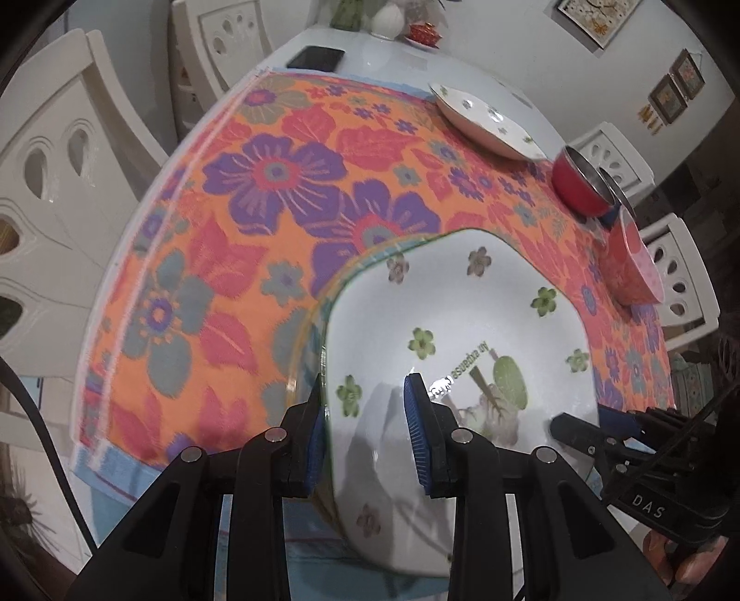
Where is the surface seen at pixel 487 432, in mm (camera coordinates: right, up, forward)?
(70, -72, 143)

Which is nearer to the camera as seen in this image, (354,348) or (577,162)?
(354,348)

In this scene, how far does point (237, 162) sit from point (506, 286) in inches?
8.55

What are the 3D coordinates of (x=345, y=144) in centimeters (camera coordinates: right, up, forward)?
(-2.0, 15.2, 23.2)

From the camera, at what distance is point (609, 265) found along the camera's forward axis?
0.896 ft

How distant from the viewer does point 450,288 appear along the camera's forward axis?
0.524 feet

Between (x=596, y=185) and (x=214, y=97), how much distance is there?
0.635 m

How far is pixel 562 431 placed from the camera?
0.445ft

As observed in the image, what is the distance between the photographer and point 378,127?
0.261 m

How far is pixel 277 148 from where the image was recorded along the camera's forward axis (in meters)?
0.207

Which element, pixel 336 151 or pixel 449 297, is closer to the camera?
pixel 449 297

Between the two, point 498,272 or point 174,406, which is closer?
point 174,406

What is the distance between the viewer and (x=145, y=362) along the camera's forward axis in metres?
0.116

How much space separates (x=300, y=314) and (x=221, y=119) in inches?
8.85

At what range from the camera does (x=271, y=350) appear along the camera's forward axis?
14.4cm

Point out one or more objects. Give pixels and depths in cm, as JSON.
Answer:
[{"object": "gold-rimmed plate", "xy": [303, 342], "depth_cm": 14.6}]

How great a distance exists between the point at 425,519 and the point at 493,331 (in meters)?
0.120

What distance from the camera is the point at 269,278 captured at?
160mm
